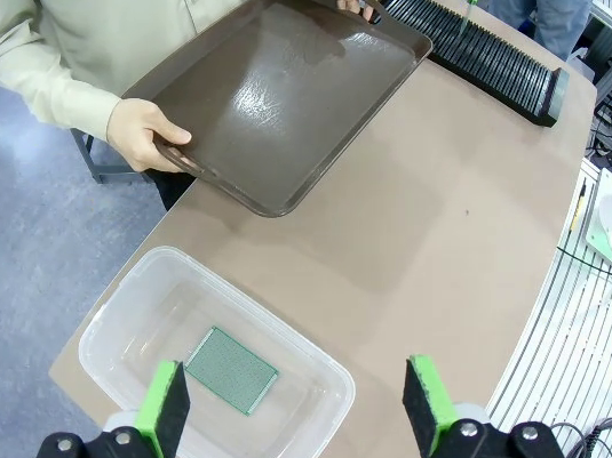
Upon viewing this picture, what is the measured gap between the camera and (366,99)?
1.793ft

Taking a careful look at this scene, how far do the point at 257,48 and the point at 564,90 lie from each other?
0.654m

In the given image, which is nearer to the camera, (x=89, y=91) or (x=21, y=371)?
(x=89, y=91)

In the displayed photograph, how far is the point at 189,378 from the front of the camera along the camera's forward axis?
0.554 m

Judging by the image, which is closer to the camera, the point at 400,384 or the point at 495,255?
the point at 400,384

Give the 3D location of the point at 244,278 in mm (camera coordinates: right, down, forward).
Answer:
(-93, 74, 611)

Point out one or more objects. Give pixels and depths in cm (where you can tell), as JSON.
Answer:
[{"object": "clear plastic box", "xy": [134, 328]}, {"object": "empty dark brown tray", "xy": [272, 98], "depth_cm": 54.3}]

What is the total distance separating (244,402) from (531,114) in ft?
2.491

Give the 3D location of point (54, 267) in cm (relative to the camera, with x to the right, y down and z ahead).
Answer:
(-102.0, 15.2, 145.4)

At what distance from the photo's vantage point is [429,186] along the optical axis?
68.5 cm

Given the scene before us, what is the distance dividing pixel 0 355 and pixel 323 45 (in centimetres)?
167.0

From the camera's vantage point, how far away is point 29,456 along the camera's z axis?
1178 millimetres

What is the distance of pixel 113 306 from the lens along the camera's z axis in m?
0.498

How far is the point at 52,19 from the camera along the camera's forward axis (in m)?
0.470

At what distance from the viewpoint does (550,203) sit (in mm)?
693

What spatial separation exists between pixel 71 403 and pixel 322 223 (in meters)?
1.288

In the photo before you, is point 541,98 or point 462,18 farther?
point 462,18

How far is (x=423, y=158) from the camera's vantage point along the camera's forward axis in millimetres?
704
